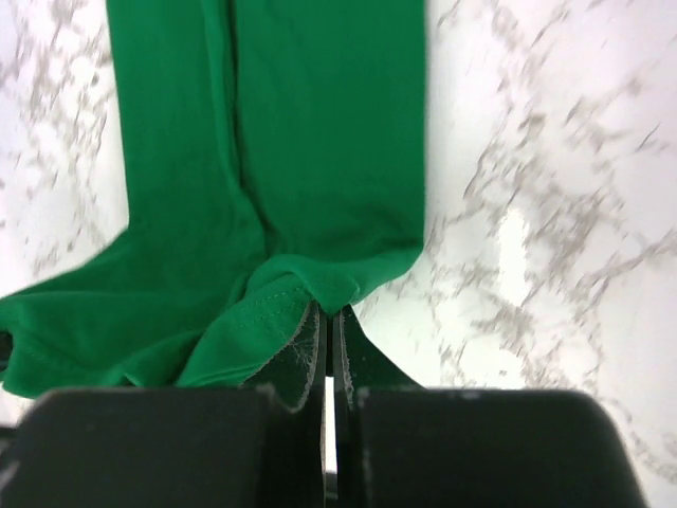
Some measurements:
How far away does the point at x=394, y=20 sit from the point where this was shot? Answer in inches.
9.0in.
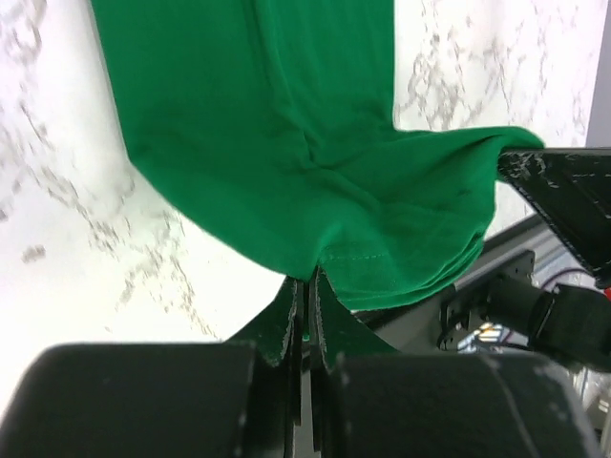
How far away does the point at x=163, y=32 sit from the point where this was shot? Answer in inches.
8.0in.
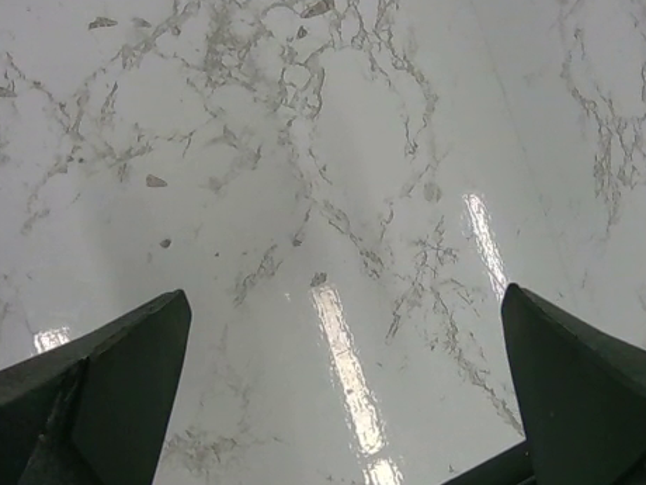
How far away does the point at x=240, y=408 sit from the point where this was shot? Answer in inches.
11.7in.
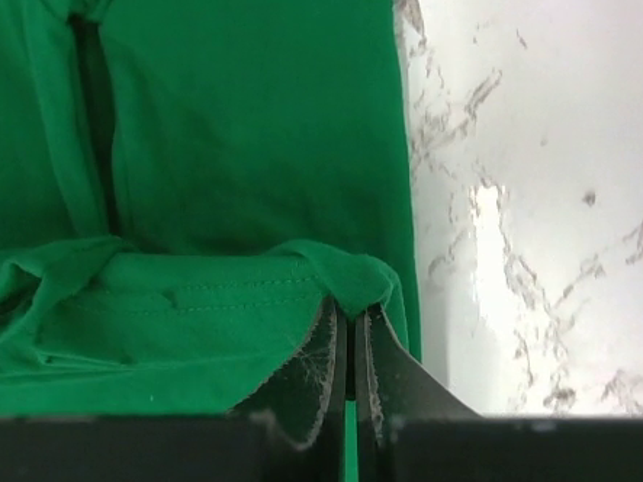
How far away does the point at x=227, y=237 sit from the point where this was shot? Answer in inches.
8.6in.
